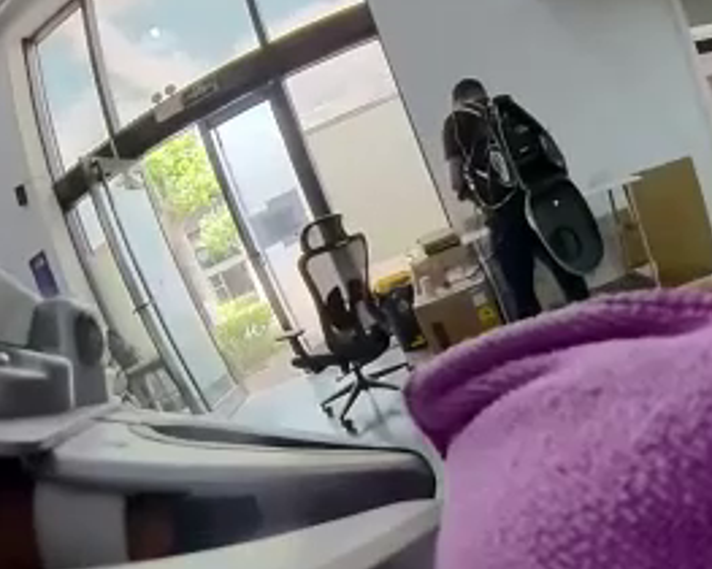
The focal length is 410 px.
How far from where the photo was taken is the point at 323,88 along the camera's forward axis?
3.337 meters

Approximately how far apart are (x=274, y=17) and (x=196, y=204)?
5.621ft

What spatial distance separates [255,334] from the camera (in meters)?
3.935

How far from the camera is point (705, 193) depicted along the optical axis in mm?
2393

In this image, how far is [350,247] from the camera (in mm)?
2402

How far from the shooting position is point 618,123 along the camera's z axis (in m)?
2.500

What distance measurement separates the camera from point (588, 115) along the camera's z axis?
255.1cm

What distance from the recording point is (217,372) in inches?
154.16

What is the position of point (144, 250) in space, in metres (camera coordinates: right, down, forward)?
(-1.813, -0.292, 3.585)

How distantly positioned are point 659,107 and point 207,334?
4365mm

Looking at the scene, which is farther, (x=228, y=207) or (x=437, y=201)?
(x=228, y=207)

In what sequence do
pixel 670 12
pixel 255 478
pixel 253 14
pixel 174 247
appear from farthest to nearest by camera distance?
pixel 174 247 > pixel 253 14 > pixel 670 12 > pixel 255 478

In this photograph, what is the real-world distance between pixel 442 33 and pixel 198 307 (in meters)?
3.131

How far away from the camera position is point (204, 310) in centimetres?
399.5

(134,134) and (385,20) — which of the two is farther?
(134,134)

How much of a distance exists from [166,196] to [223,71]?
121.3cm

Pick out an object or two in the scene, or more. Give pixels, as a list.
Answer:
- cloth [664,464]

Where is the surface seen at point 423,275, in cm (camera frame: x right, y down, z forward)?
(43.7, -6.5, 269.1)
